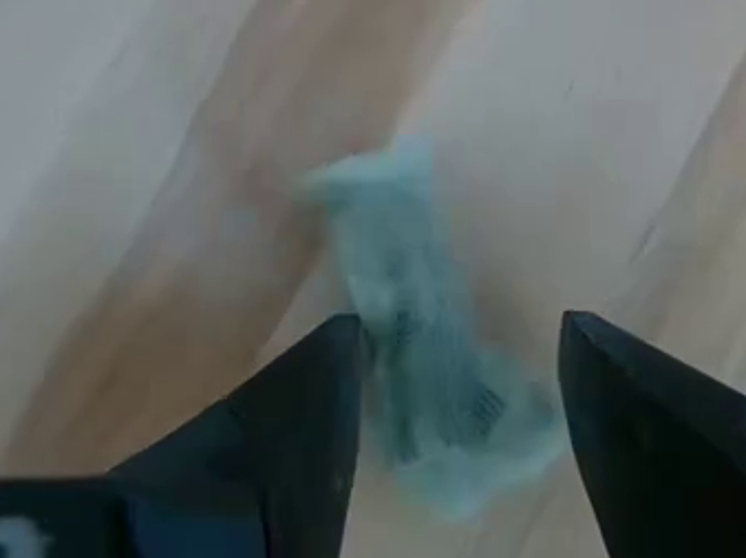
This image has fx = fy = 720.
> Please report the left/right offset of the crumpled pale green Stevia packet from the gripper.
About 7 mm to the left, I think.
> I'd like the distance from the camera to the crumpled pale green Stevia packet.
Its depth is about 111 mm.
